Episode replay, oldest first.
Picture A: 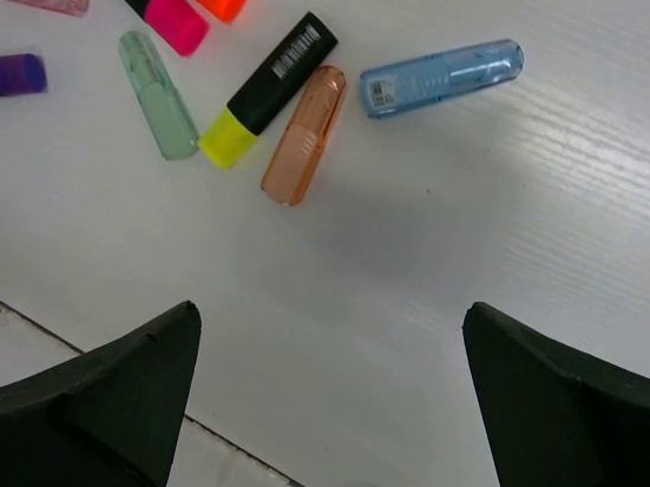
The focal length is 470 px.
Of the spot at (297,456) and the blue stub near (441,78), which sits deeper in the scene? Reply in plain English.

Probably the spot at (297,456).

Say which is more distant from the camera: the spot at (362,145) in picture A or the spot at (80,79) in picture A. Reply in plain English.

The spot at (80,79) in picture A.

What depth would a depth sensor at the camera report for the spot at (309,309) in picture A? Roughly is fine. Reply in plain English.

12 in or so.

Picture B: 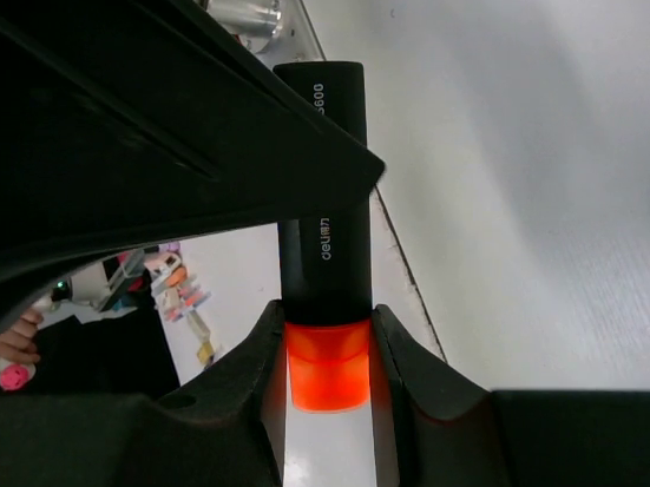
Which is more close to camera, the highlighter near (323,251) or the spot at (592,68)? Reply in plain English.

The highlighter near (323,251), I think.

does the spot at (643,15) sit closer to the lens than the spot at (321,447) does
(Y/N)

Y.

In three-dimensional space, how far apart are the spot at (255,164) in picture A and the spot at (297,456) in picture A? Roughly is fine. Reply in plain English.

Around 8 in.

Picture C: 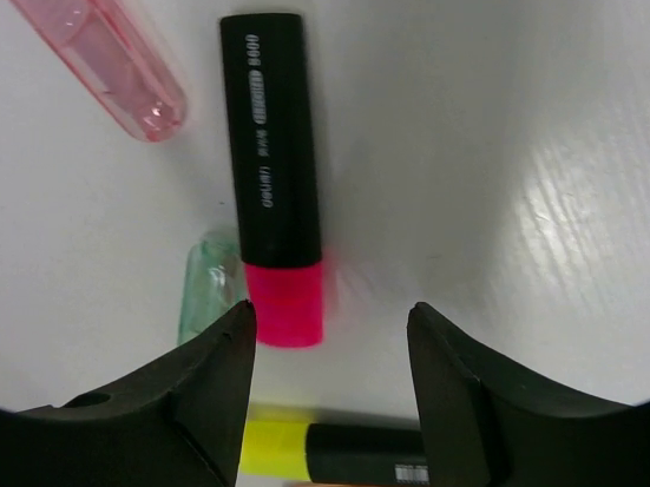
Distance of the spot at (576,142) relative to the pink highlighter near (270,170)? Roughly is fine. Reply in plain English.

3 in or so.

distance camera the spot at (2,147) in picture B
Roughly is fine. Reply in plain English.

It's about 3 in away.

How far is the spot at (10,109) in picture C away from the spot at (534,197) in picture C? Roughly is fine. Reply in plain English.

About 7 in apart.

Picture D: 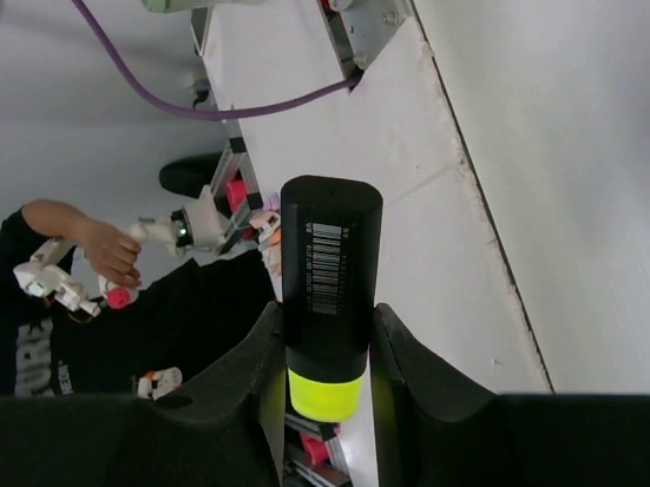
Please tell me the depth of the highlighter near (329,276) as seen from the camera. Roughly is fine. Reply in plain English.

Close to 5 in.

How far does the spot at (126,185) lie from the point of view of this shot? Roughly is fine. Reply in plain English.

72 in or so.

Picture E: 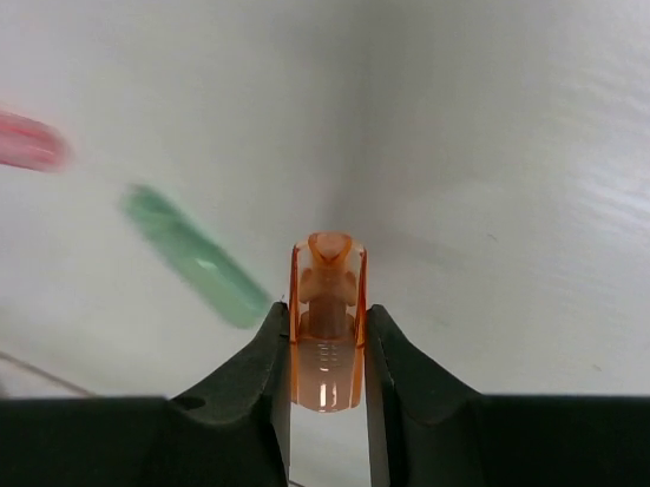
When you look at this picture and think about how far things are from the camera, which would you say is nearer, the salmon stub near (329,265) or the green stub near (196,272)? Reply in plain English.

That's the salmon stub.

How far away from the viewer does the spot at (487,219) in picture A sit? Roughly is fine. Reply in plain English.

Looks like 10 in.

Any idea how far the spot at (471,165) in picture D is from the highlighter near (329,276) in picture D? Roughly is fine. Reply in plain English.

It comes to 11 in.

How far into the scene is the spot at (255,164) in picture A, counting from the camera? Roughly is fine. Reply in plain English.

Somewhere near 12 in.

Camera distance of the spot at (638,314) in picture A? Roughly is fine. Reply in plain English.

Depth: 10 in.

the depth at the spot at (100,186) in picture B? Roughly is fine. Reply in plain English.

Around 4 in.

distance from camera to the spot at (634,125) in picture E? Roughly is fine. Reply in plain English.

It's roughly 5 in from the lens.

